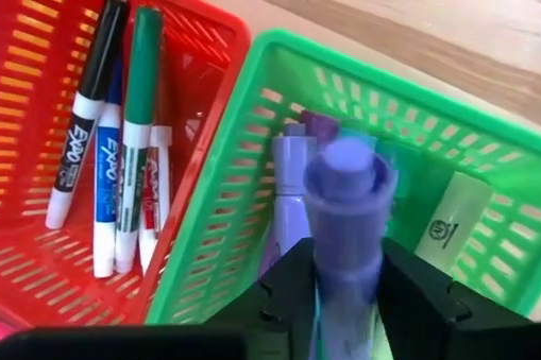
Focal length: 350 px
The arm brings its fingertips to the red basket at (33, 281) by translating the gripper 14.6 cm to the left, 4.3 cm down and 4.1 cm forward.
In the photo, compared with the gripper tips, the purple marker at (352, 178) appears higher.
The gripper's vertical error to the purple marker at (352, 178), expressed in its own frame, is 3.4 cm up.
